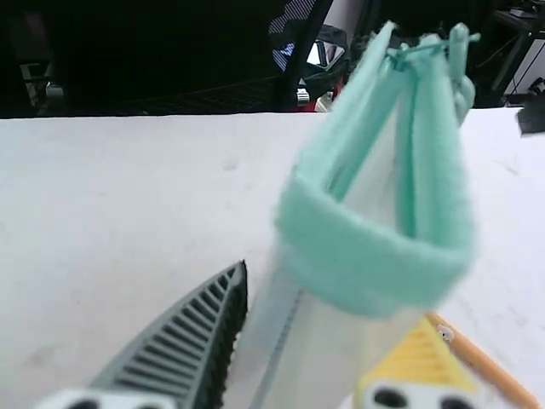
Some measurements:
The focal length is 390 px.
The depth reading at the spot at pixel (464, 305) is 30.1 cm.
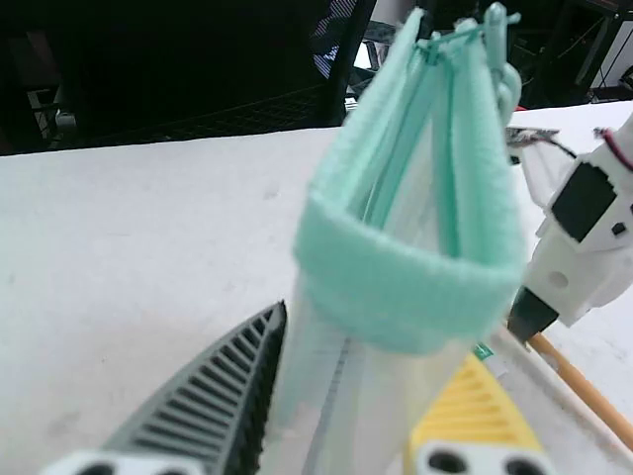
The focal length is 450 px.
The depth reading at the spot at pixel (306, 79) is 69.9 cm.
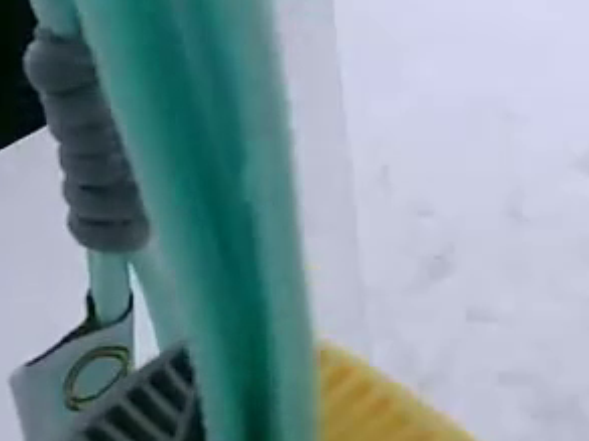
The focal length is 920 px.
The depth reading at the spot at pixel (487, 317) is 31.3 cm.
